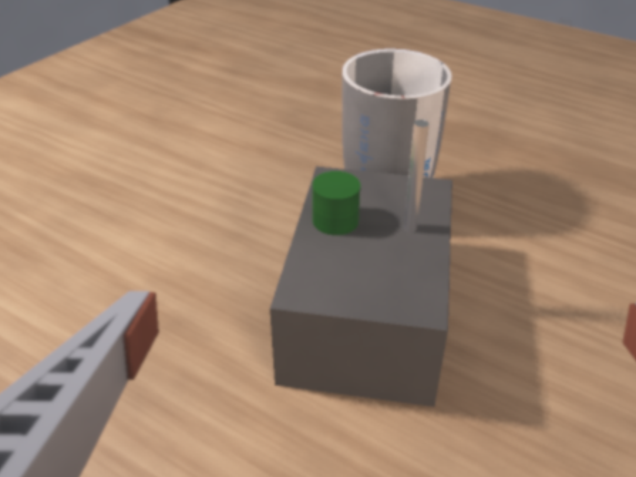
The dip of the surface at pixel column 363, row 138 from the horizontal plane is 88 deg.
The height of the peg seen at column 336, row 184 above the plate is 0.022 m.
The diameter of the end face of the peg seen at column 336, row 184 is 0.023 m.
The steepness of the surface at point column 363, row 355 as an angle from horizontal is 90 deg.
